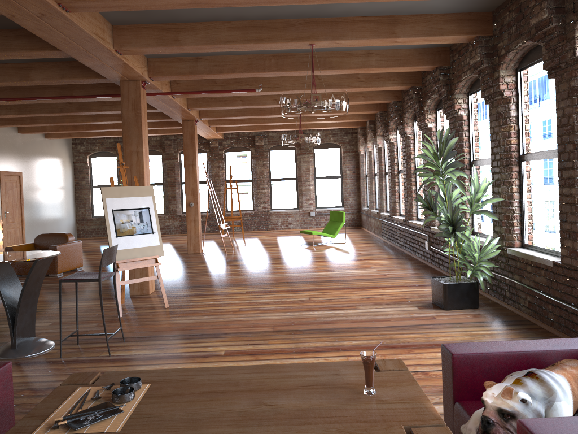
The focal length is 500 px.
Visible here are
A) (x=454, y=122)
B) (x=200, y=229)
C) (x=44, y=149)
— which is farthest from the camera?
(x=44, y=149)

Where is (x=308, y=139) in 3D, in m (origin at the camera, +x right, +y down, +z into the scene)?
(0.38, -1.07, 9.83)

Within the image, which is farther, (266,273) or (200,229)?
(200,229)

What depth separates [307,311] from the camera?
19.4 feet

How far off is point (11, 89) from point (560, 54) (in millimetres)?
8310

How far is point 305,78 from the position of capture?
8637mm

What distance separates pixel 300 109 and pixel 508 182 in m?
2.52

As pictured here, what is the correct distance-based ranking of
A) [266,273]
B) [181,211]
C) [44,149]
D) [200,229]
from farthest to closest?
[181,211] → [44,149] → [200,229] → [266,273]

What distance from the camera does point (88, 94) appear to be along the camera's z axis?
8600 millimetres

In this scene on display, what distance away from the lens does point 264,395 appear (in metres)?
2.26

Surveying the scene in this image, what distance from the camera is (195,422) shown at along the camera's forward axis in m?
2.03

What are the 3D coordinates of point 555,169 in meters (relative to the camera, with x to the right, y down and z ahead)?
(2.63, -0.24, 4.93)

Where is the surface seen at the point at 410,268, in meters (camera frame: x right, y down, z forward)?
(2.07, 1.27, 8.50)

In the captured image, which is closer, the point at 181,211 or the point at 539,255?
the point at 539,255

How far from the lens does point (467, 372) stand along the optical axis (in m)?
2.57

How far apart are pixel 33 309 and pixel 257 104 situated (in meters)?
6.23

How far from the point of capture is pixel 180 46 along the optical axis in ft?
18.7

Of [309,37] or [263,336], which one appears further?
[309,37]

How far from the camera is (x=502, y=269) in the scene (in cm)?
583

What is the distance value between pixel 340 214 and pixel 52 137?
28.3 feet

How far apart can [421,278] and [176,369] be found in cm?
565

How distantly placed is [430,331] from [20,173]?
463 inches

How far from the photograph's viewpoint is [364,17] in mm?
5712
